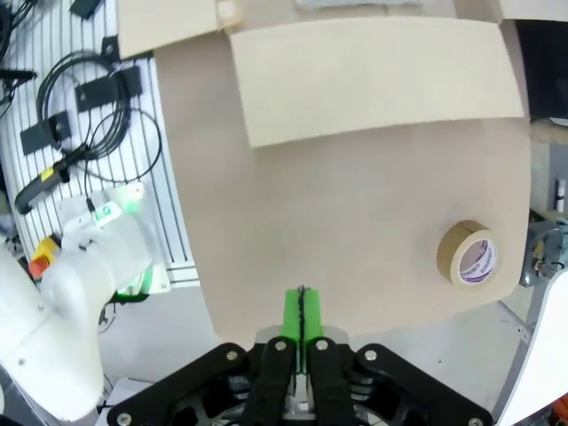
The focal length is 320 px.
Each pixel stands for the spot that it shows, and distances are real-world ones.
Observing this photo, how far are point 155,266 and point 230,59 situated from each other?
430mm

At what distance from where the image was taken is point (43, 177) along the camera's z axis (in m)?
0.523

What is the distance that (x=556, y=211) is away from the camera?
1.378 m

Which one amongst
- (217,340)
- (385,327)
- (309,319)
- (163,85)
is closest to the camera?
(309,319)

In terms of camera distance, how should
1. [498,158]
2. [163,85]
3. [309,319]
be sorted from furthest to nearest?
[498,158] > [163,85] > [309,319]

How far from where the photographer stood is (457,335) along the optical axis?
164.6cm

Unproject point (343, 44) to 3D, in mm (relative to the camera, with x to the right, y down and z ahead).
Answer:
(62, -185, 294)

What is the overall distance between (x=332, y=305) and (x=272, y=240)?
0.486 feet

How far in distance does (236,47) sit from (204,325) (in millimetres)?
1504

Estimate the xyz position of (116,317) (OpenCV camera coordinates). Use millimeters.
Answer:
(-931, 533, 1537)

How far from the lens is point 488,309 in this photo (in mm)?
1607

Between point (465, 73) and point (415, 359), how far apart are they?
180.9 centimetres

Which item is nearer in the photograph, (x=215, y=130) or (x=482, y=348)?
(x=215, y=130)

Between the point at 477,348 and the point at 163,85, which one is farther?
the point at 477,348

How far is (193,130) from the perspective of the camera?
417 mm

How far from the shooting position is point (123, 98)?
515 mm

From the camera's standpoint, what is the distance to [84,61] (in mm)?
480

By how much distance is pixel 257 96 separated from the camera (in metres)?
0.303

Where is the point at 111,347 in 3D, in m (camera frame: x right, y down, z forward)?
(-1.035, 0.755, 1.598)

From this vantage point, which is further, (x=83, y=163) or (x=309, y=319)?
(x=83, y=163)

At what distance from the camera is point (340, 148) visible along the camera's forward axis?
0.430 m

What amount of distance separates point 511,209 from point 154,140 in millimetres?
670

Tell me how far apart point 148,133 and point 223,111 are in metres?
0.226
